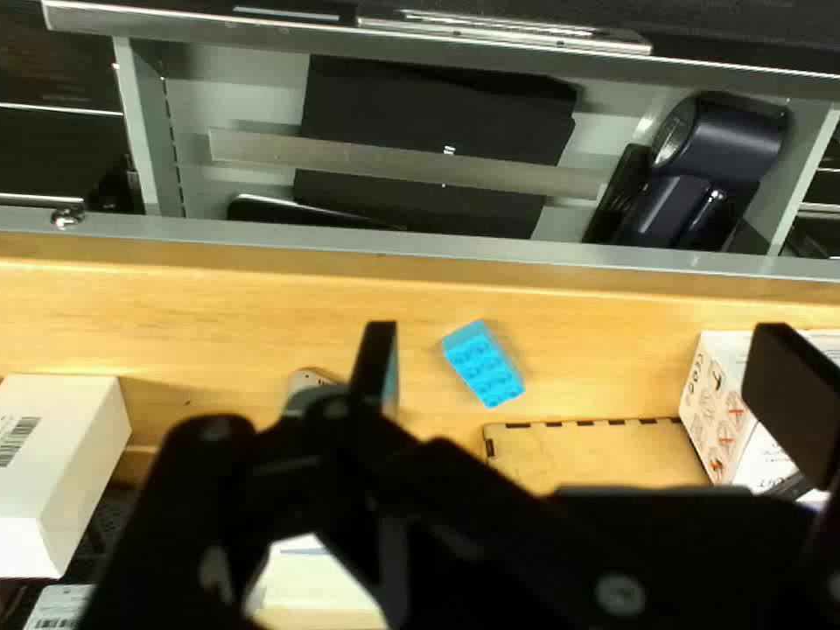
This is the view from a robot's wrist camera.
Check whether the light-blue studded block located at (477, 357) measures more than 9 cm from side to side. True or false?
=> False
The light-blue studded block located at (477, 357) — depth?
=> Approximately 0.503 m.
